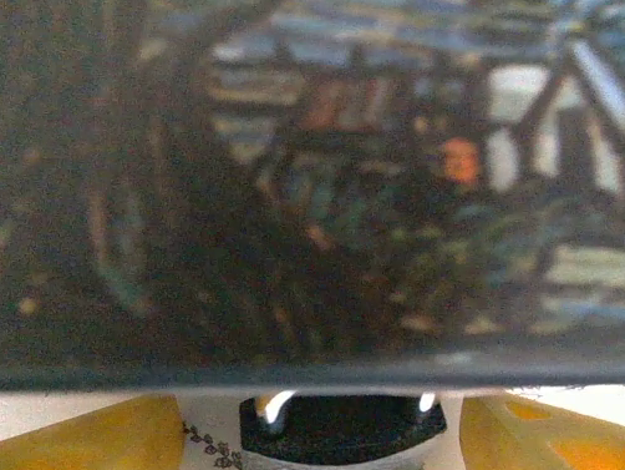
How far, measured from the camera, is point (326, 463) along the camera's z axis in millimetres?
70

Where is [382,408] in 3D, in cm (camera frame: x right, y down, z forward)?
(1.1, 2.6, 7.3)

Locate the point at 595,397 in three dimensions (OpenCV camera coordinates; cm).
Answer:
(6.3, 3.6, 10.7)

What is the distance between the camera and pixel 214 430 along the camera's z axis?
0.096 metres

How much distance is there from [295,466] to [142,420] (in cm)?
2.7

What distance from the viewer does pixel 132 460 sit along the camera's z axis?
2.85 inches

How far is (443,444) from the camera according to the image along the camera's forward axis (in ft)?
0.334

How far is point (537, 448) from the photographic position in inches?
2.67

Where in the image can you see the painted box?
[306,147]

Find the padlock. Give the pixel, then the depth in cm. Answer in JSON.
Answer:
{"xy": [338, 465], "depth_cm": 7.1}

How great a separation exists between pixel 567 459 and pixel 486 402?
0.58 inches

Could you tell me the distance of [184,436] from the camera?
3.80 inches

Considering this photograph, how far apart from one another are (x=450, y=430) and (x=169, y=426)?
0.057 m

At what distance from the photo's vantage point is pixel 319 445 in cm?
7.1

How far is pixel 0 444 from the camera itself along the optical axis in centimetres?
7.1
